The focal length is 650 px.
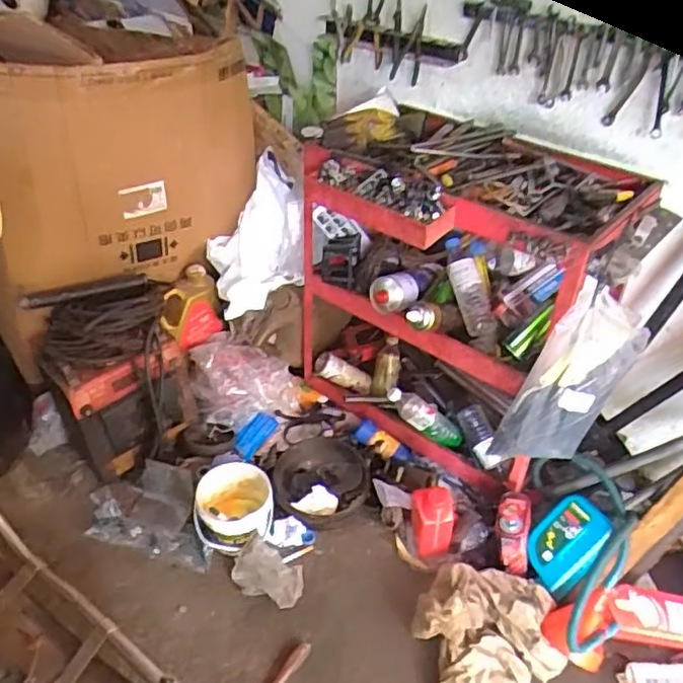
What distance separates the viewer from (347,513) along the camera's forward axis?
1.553 metres

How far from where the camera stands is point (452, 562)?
1.415 metres

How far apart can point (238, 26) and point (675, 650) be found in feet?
5.641

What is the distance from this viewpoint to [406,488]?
1.499 metres

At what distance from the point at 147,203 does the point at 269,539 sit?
0.812m

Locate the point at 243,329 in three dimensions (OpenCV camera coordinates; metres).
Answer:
(-0.257, -0.031, 1.710)

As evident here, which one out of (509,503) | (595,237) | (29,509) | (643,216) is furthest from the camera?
(29,509)

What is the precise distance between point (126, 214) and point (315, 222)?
434 millimetres

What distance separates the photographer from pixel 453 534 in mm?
1474

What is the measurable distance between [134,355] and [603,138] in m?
1.105

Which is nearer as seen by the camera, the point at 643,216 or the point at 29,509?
the point at 643,216

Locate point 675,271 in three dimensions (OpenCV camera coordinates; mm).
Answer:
(696, -147, 1357)

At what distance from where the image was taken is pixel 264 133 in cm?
153.5

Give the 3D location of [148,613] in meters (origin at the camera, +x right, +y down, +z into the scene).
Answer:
(-0.405, 0.571, 1.368)

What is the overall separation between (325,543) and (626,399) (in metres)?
0.793

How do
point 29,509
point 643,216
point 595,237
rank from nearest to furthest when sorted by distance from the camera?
point 595,237, point 643,216, point 29,509

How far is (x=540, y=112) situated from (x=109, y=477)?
1306 millimetres

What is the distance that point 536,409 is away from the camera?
1.237 metres

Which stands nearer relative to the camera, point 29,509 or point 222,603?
point 222,603

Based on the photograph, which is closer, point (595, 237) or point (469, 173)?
point (595, 237)

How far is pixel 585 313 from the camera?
1.140 metres

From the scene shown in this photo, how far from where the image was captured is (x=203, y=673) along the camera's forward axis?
1.274m

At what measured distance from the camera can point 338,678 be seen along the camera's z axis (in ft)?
4.193
